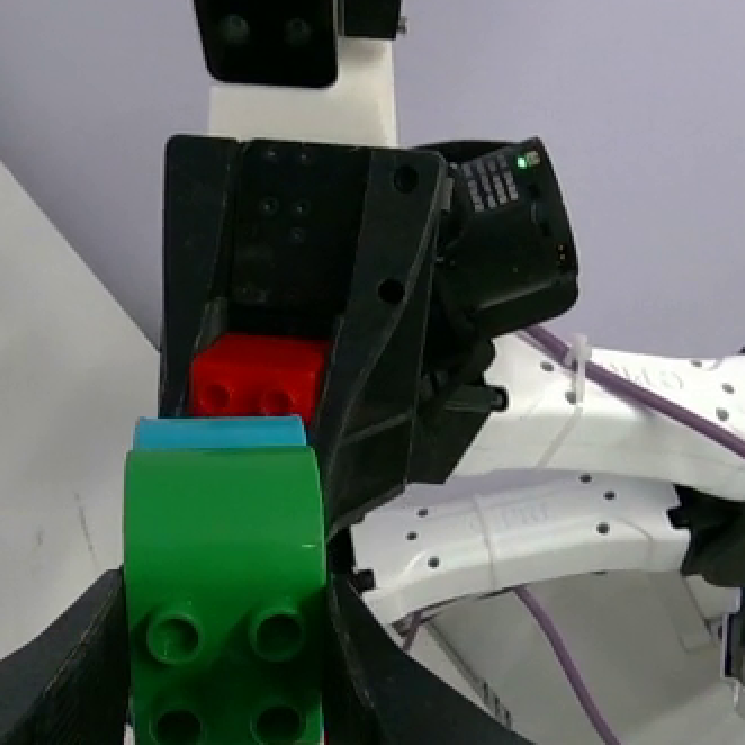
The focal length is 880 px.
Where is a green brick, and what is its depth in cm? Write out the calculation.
Pixel: (223, 523)
Edge pixels: (127, 601), (323, 596)
Size in pixels = √((323 - 127)² + (601 - 596)²) = 196 px
Actual size ≈ 3.0 cm
Depth = focal length × actual size / size in pixels = 880 × 3.0 / 196 = 13.5 cm
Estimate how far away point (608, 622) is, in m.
1.069
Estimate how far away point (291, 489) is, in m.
0.137
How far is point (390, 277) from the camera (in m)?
0.235
